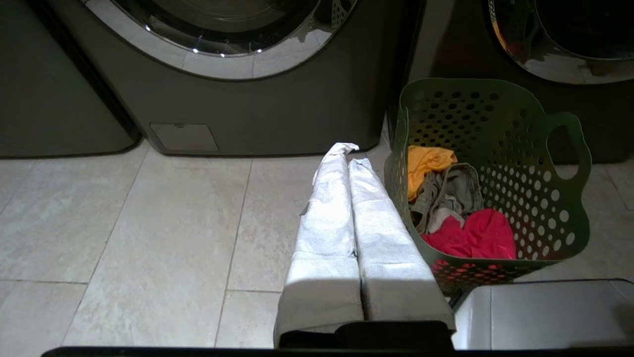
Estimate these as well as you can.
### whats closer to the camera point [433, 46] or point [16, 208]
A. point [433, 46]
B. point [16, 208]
A

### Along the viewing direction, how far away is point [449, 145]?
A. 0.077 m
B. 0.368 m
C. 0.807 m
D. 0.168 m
C

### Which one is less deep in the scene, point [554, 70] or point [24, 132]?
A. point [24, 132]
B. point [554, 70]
B

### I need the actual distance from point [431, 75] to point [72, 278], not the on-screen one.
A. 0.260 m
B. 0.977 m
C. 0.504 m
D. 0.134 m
B

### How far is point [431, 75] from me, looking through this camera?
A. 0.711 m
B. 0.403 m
A

